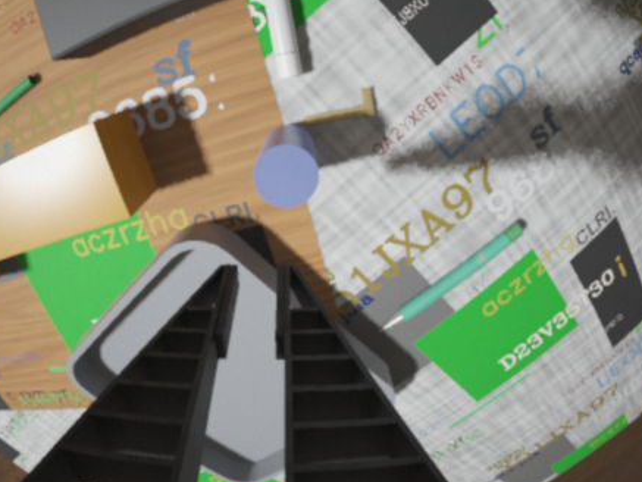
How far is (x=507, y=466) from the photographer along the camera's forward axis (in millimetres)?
346

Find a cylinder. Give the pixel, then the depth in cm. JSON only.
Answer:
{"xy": [287, 168], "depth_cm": 16.1}

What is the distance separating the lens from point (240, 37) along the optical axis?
17.9 centimetres

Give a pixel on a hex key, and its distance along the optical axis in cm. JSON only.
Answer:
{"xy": [345, 113], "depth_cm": 19.4}

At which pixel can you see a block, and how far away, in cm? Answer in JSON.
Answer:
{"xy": [58, 188], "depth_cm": 16.4}

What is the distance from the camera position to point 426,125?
203mm

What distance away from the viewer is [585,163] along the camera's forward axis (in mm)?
215

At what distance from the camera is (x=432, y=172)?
0.214 meters

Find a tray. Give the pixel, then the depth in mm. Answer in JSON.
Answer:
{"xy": [247, 366], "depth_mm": 261}

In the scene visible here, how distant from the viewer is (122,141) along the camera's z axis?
0.583ft

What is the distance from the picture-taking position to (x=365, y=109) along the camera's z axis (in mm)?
194

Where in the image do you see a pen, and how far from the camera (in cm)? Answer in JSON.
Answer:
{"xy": [456, 275], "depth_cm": 23.3}

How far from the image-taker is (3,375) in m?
0.271
